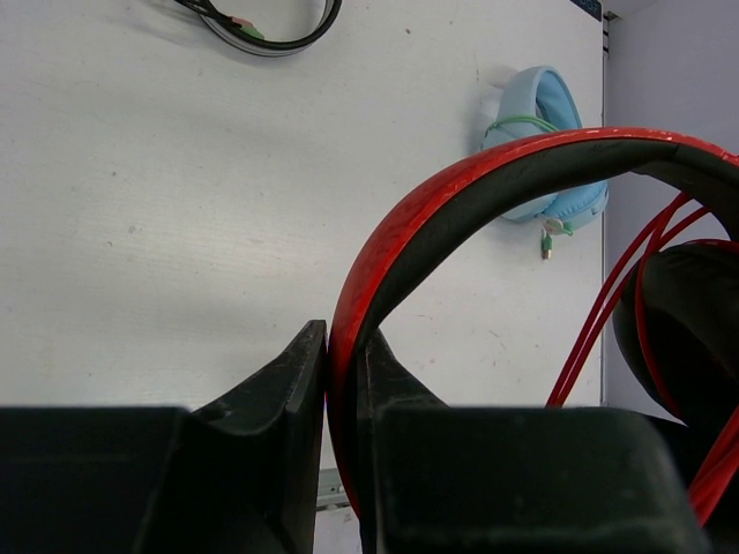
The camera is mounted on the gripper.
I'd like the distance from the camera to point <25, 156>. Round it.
32 centimetres

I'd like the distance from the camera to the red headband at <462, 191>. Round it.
12 centimetres

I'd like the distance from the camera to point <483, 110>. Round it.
57 centimetres

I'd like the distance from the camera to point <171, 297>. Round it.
37 centimetres

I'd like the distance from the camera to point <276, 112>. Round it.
43 centimetres

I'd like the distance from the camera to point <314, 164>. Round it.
45 centimetres

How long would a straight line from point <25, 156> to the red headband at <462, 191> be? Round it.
35 centimetres

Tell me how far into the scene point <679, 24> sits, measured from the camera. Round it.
70 centimetres

